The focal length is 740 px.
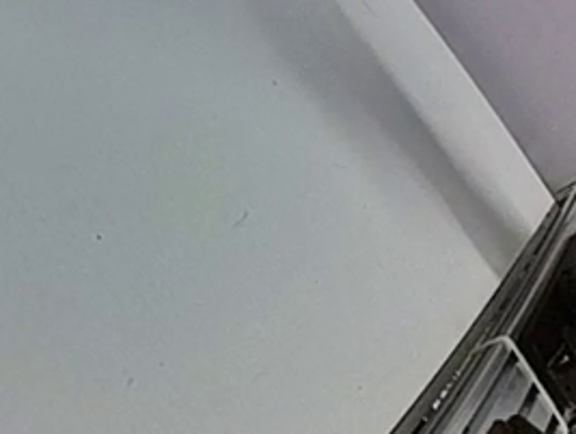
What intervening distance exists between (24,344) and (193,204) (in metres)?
0.129

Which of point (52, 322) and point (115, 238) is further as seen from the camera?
point (115, 238)

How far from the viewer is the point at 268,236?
41.4 centimetres

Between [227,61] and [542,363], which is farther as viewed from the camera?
[542,363]

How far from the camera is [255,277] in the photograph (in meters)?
0.393

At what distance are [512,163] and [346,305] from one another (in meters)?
0.314

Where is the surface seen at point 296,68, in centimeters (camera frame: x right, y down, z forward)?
(0.7, -10.4, 51.1)

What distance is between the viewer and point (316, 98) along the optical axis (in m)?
0.508

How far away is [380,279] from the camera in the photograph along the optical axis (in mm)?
462

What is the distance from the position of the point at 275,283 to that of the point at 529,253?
289 mm

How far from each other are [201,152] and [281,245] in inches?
2.72

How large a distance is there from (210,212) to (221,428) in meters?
0.117

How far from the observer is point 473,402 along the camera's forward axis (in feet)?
1.482

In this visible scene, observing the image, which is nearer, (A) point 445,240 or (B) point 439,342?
(B) point 439,342

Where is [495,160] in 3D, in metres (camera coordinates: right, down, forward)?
(0.187, -0.046, 0.647)

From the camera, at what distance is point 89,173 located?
0.351 metres

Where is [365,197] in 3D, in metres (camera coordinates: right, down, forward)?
(0.052, -0.012, 0.490)

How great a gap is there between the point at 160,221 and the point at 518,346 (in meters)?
0.282

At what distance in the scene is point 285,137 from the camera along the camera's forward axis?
46.4 cm

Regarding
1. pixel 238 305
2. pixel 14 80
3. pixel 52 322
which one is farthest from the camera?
pixel 238 305

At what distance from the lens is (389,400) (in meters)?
0.418

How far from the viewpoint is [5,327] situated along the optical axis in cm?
28.6

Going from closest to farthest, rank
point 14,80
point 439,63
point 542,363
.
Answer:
point 14,80, point 542,363, point 439,63
